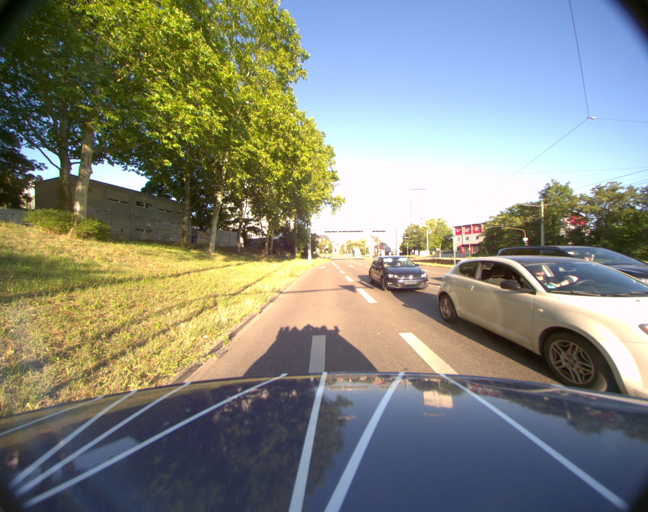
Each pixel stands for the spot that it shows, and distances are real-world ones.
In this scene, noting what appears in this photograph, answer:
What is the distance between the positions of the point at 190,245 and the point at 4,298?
27.5 meters

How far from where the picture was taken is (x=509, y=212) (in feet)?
175

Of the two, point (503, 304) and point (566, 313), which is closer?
point (566, 313)

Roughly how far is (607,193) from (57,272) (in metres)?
57.9

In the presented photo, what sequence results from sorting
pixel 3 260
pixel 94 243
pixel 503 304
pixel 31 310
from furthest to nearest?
pixel 94 243
pixel 3 260
pixel 31 310
pixel 503 304

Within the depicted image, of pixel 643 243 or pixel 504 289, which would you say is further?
pixel 643 243

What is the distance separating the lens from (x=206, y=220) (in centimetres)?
3331

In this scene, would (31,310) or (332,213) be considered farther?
(332,213)

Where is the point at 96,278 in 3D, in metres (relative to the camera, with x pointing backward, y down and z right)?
(-7.20, 0.62, -7.24)

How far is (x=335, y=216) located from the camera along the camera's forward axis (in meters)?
40.9

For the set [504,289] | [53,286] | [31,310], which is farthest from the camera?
[53,286]

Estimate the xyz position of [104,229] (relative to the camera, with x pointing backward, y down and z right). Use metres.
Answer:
(-11.71, -1.47, -11.38)

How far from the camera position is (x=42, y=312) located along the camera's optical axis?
4556 millimetres

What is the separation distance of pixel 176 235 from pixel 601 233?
207 ft

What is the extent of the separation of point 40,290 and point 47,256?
3.81 meters

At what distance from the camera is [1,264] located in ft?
19.7

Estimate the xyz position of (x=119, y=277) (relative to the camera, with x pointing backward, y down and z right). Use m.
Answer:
(-7.78, 0.66, -7.03)

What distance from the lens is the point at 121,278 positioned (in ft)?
25.5

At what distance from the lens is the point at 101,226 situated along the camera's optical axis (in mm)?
11647

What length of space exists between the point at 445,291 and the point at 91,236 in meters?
15.2

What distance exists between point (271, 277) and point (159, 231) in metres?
21.2

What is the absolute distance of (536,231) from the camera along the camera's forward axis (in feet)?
157

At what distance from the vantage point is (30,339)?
366cm
